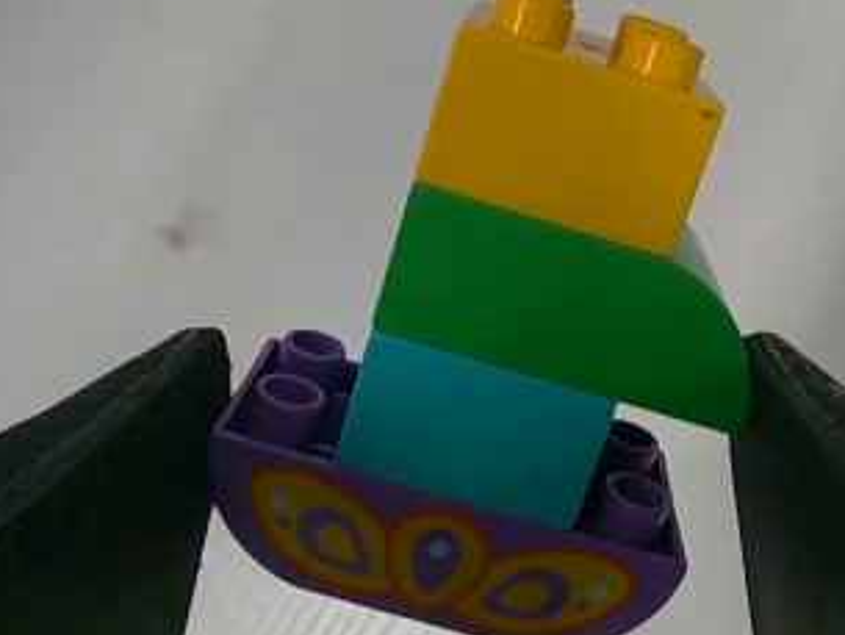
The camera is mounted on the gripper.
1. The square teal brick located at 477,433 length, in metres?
0.031
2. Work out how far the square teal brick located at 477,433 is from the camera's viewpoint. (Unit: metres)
0.133
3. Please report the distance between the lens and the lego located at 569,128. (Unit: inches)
4.8
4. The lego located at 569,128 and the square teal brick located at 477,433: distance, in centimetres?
4.0
